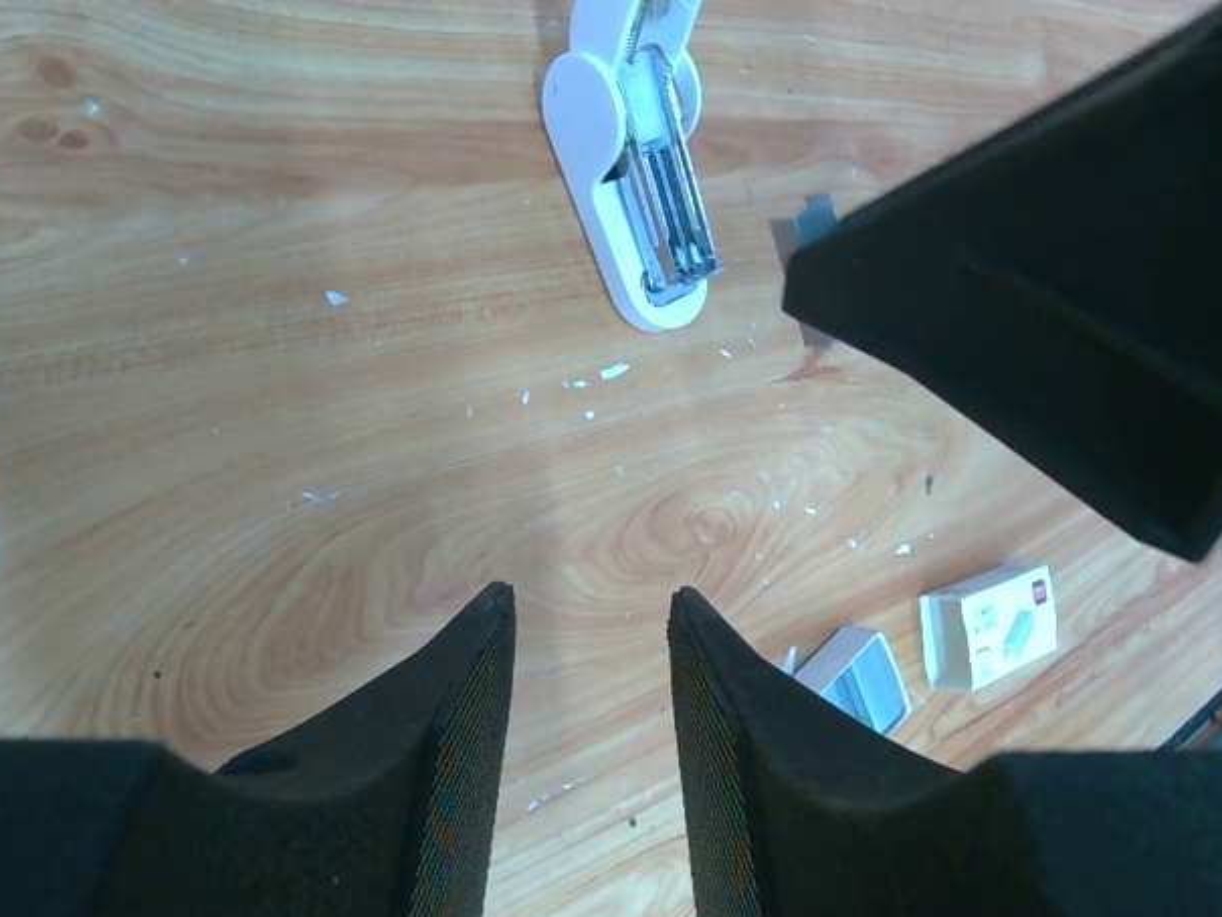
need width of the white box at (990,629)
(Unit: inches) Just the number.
1.4
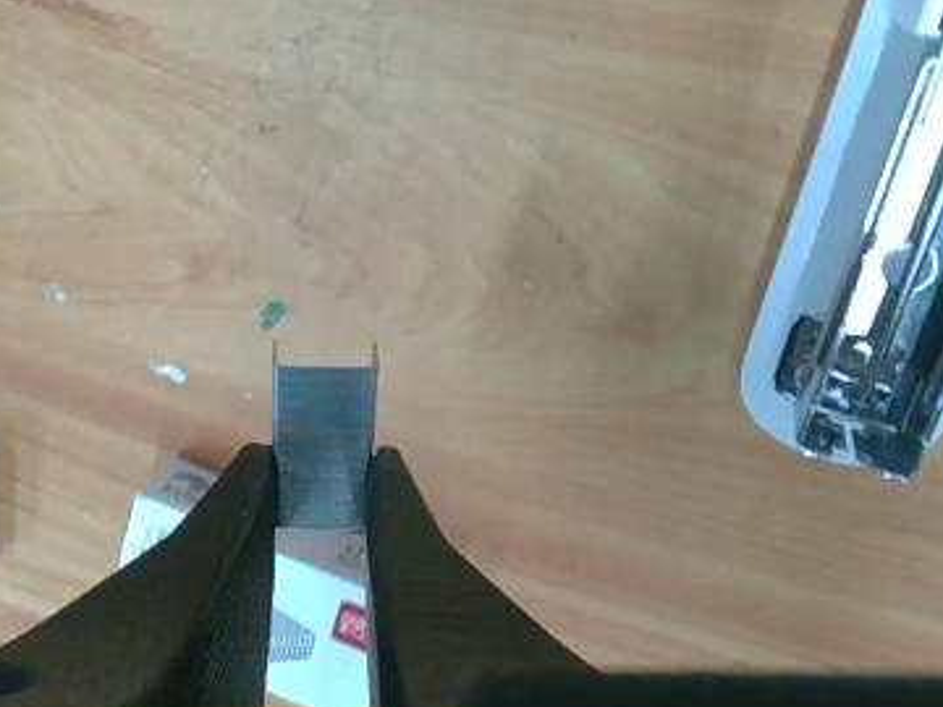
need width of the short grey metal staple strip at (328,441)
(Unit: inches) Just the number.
0.5
